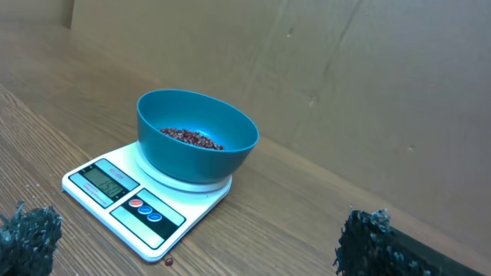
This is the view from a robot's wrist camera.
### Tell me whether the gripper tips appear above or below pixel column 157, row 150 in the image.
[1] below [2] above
1

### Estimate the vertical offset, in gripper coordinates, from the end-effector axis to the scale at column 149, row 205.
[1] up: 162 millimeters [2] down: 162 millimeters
2

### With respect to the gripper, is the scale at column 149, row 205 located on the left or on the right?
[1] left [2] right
1

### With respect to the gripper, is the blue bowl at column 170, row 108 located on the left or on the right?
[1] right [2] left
2

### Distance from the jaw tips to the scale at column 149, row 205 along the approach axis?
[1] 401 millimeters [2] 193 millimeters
2

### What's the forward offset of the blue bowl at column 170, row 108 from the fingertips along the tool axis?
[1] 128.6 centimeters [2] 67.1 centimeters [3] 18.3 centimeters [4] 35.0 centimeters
4

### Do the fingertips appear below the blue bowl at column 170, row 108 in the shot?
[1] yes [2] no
1

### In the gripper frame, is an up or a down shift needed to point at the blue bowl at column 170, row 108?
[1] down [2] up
1

